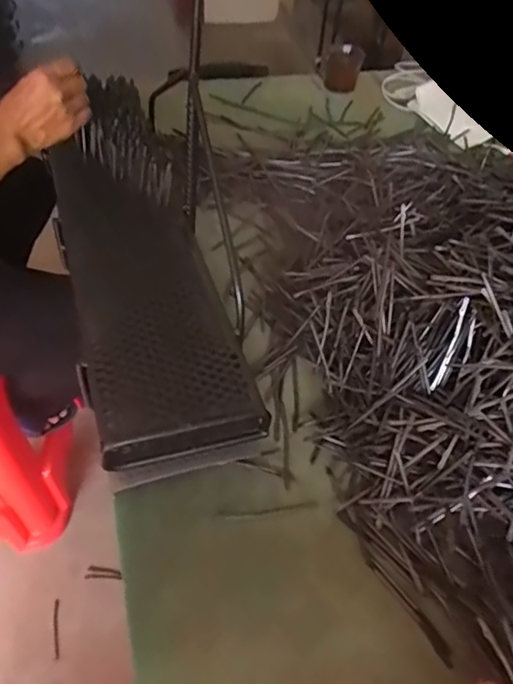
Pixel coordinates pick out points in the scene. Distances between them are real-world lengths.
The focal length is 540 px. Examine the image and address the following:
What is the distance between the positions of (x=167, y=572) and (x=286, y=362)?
25.2 cm

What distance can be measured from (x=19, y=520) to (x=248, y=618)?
28.42 inches

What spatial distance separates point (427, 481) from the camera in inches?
19.86

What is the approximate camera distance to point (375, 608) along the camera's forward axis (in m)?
0.454

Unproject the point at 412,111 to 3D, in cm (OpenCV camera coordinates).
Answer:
(28.5, -42.0, 99.0)

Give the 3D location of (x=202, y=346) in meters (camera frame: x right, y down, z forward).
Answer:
(-0.051, 0.004, 0.522)

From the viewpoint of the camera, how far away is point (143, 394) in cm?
48.5

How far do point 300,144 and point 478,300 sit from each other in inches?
19.64

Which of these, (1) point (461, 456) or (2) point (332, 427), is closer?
(1) point (461, 456)

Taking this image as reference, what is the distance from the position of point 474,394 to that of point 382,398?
8.7 centimetres

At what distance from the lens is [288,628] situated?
0.447 metres

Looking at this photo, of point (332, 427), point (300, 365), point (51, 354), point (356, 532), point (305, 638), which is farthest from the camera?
point (51, 354)

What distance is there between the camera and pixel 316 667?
429mm

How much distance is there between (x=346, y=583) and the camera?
46.9cm

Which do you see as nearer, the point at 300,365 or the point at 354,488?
the point at 354,488

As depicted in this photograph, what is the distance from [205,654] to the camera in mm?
429

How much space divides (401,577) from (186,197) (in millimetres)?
455

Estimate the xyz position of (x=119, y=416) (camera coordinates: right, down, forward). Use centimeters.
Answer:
(-12.3, 6.7, 48.7)

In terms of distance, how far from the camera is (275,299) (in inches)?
26.05

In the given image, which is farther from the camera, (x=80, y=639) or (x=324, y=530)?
(x=80, y=639)

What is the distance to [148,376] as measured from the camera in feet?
1.623

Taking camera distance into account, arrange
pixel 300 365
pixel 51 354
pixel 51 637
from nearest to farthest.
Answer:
pixel 300 365, pixel 51 354, pixel 51 637

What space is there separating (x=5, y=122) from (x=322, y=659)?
1.940 ft
